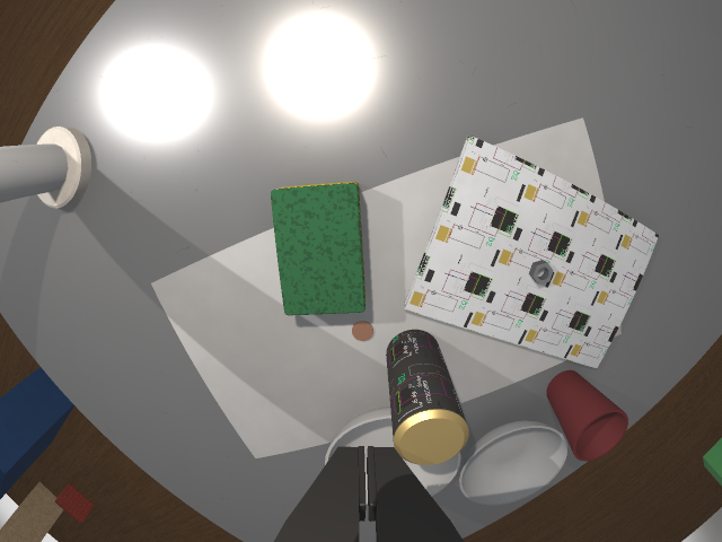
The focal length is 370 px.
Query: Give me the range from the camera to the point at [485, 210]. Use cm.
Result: 30.9
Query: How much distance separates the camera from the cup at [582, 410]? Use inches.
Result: 11.6
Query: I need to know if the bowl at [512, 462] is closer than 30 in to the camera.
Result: yes
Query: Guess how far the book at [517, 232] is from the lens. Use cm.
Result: 31.3
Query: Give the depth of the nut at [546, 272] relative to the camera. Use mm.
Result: 318
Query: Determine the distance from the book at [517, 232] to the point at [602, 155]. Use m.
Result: 0.127
